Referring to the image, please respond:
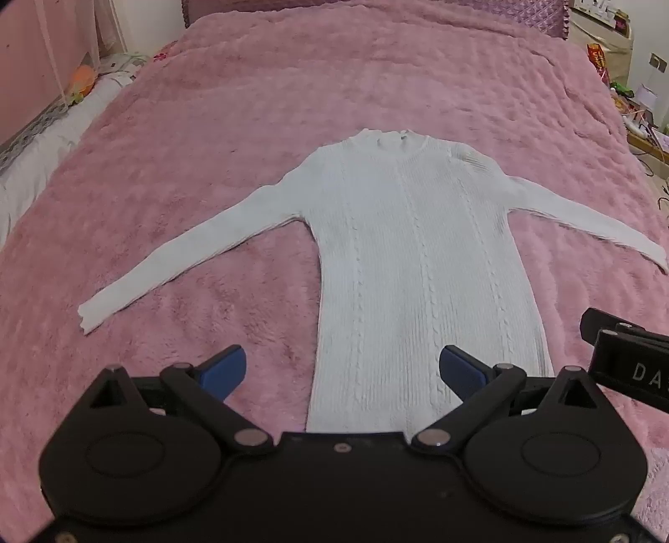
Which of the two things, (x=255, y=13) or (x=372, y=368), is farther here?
(x=255, y=13)

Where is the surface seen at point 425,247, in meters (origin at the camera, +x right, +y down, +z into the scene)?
(0.116, -0.035, 0.439)

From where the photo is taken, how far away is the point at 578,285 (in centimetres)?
39.7

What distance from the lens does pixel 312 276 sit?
17.15 inches

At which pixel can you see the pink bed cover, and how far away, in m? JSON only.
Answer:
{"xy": [292, 104], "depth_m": 0.732}

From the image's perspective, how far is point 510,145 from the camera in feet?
2.027

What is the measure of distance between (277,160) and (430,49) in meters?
0.808

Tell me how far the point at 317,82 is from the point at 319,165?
0.447 meters

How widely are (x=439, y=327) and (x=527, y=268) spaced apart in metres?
0.189

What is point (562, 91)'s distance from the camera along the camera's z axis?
766 millimetres

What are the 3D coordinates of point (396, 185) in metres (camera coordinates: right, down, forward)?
(0.090, -0.151, 0.528)

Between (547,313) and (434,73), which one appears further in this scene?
(434,73)

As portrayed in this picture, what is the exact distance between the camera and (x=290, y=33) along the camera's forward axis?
0.913m

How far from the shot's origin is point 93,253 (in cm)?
47.0

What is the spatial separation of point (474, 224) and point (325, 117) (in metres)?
0.441

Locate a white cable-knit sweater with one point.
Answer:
(413, 267)

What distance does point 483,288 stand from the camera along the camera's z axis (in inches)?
15.63

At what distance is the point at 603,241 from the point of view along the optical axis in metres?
0.444

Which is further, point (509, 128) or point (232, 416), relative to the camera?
point (509, 128)
